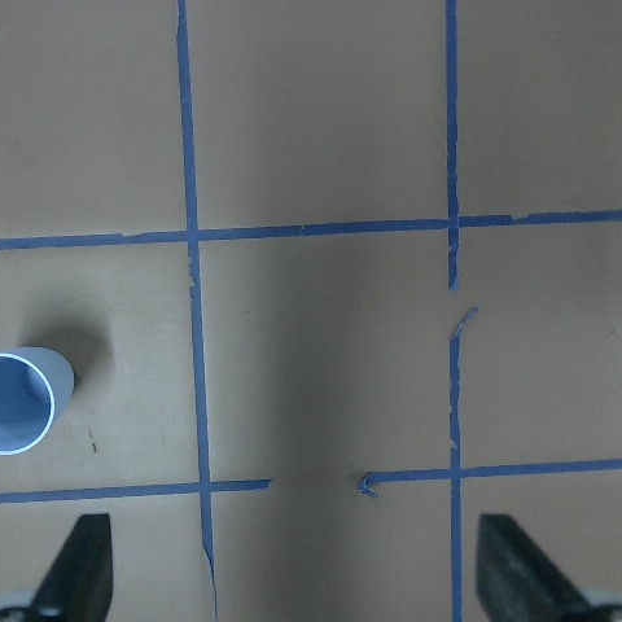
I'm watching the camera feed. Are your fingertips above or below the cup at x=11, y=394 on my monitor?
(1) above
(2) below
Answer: (2)
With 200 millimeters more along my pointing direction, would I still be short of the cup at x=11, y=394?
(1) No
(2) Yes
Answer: (2)
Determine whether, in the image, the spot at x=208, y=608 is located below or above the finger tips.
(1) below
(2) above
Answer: (1)
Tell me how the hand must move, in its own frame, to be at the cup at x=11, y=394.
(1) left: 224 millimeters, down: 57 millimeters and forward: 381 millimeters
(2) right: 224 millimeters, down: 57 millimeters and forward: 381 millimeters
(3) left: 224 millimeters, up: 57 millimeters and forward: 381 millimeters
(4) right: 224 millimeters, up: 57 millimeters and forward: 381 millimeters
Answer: (1)
